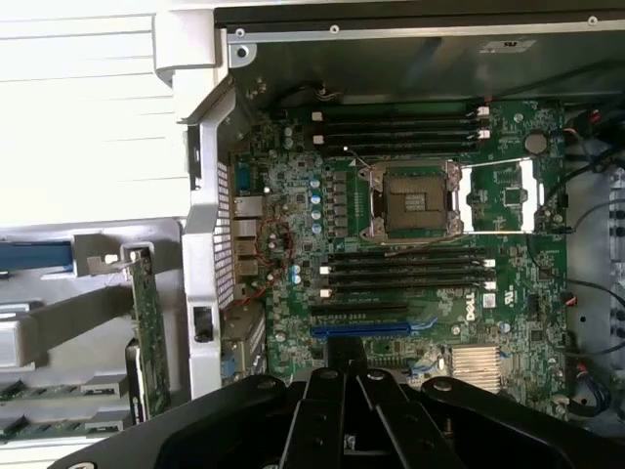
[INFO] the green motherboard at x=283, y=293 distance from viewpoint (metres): 0.364
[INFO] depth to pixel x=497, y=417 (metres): 0.089
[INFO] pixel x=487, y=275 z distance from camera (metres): 0.349
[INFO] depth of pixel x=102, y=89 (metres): 0.367
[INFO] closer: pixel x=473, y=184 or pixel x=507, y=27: pixel x=507, y=27
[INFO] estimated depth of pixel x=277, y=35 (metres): 0.205
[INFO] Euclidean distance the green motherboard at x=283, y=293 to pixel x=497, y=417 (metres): 0.284
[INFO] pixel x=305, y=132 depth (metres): 0.357
